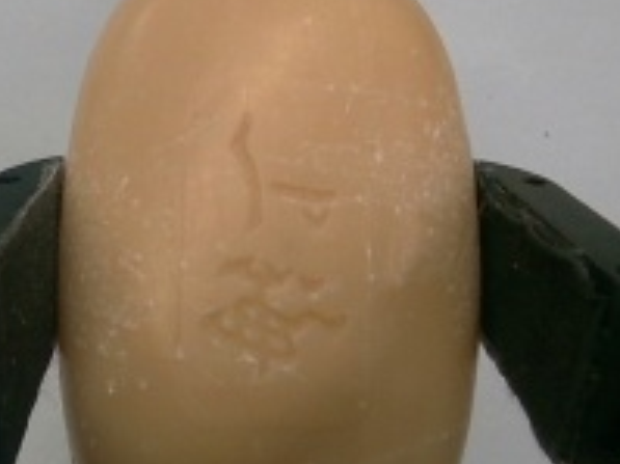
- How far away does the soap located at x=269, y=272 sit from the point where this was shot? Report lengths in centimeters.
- 8 cm
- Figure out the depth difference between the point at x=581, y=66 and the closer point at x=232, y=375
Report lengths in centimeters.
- 13 cm
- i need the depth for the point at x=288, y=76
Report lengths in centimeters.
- 9 cm
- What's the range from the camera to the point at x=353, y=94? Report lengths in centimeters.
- 9 cm
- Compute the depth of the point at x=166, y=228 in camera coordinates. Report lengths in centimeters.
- 8 cm
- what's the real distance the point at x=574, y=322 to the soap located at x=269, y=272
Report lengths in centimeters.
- 4 cm
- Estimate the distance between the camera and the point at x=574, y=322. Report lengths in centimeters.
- 8 cm
